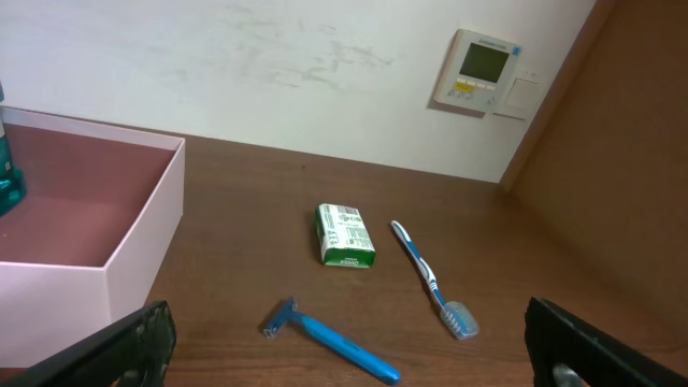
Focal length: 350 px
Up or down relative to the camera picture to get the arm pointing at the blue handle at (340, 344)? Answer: Looks like down.
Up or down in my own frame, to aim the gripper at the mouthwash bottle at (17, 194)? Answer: Move the gripper down.
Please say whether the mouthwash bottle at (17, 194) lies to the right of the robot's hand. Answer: No.
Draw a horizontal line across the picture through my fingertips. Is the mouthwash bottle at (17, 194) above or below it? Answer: In the picture, the mouthwash bottle at (17, 194) is above the fingertips.
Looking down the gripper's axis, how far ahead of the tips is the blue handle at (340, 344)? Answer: The blue handle at (340, 344) is 135 mm ahead.
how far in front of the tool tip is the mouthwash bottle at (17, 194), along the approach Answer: 234 mm ahead.
